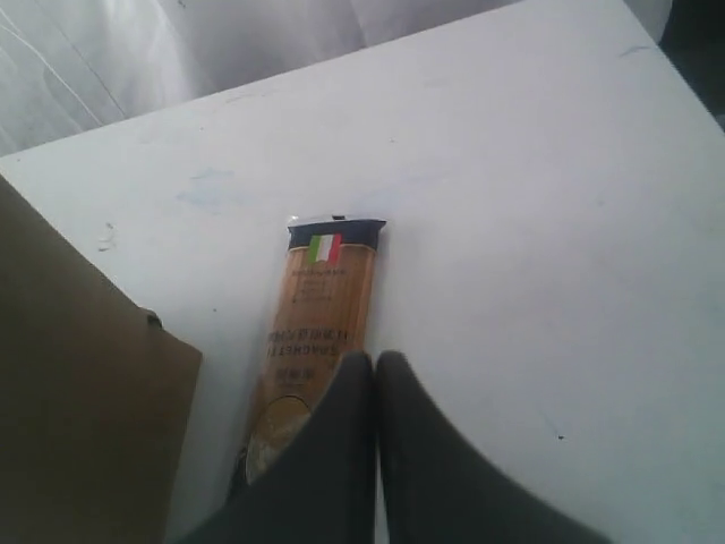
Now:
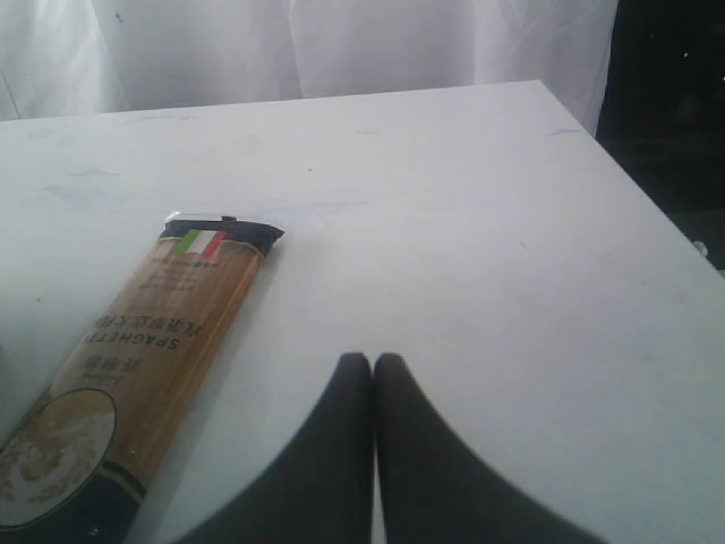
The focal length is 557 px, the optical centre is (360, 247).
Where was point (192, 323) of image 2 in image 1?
[340, 330]
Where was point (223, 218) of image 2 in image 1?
[334, 218]
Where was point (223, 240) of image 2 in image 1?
[341, 244]
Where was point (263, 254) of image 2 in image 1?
[374, 249]
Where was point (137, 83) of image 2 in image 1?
[211, 56]
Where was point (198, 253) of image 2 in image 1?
[325, 260]
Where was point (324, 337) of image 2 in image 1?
[440, 321]
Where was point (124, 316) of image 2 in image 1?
[289, 331]
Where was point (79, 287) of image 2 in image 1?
[240, 294]
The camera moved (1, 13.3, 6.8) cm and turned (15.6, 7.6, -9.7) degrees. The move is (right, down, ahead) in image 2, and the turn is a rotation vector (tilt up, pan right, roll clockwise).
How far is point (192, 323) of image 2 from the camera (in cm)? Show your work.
In image 1: (340, 330)
Lens distortion: small
With the camera's turn undone = (340, 330) rotated by (-15.6, -7.6, 9.7) degrees = (231, 486)
Shift in y = 486 - 323 = 163 px
Pixels from centre = 486 - 247 = 239 px
Depth = (focal length * move down - pixels from centre * move ahead) / shift = (557 * 13.3 - 239 * 6.8) / 163 = (7408.1 - 1625.2) / 163 = 5782.9 / 163 = 35.5 cm
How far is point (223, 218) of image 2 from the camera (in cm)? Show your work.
In image 1: (334, 218)
Lens distortion: small
With the camera's turn undone = (334, 218) rotated by (-15.6, -7.6, 9.7) degrees = (250, 361)
Shift in y = 361 - 218 = 143 px
Pixels from centre = 361 - 247 = 114 px
Depth = (focal length * move down - pixels from centre * move ahead) / shift = (557 * 13.3 - 114 * 6.8) / 143 = (7408.1 - 775.2) / 143 = 6632.9 / 143 = 46.4 cm
